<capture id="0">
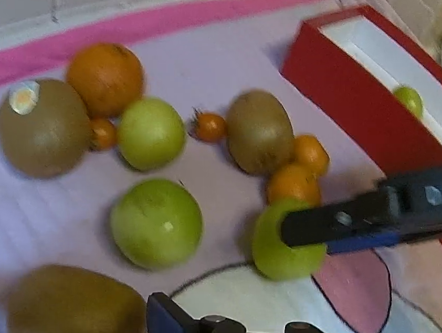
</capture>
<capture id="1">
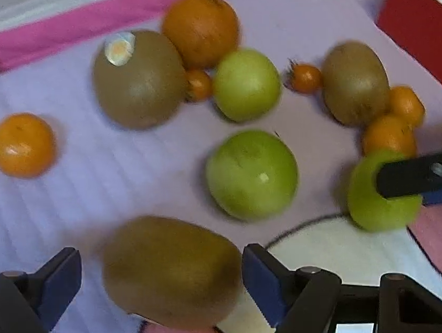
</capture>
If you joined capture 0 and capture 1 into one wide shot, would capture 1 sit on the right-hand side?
No.
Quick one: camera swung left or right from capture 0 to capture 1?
Left.
